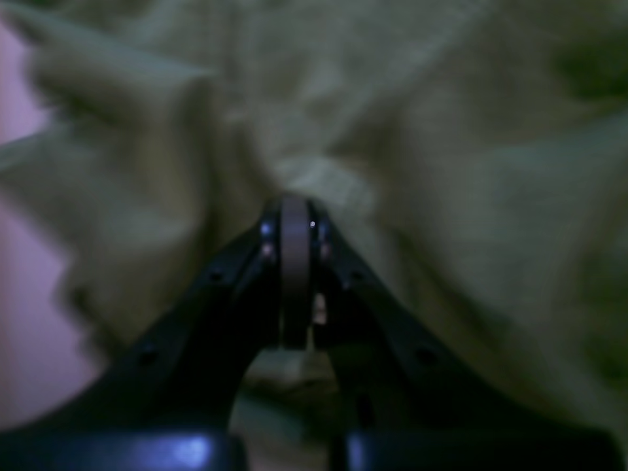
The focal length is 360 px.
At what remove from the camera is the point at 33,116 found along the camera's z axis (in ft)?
0.667

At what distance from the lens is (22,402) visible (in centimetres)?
21.7

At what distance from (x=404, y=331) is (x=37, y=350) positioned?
0.243 meters

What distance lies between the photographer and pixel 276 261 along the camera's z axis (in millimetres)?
98

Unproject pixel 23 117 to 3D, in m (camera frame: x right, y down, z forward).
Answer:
(-0.180, -0.073, 0.207)

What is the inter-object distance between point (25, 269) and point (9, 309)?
34 millimetres

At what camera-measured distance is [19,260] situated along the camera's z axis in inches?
8.40

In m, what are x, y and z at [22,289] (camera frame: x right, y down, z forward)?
(-0.186, 0.034, 0.214)

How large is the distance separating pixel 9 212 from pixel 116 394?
23.6 cm

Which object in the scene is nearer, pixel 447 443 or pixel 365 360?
pixel 447 443

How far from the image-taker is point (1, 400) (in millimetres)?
225

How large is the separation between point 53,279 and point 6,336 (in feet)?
0.219

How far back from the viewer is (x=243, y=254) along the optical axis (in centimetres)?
9.2

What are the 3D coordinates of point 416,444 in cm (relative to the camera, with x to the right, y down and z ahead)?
(1.1, 2.4, 4.0)

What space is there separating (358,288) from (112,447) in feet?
0.182

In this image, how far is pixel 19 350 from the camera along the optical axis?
217mm

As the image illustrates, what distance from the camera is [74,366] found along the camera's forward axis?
0.647ft

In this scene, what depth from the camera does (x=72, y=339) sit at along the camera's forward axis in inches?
7.77

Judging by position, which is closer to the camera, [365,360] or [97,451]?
[97,451]

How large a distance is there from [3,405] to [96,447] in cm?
27.9
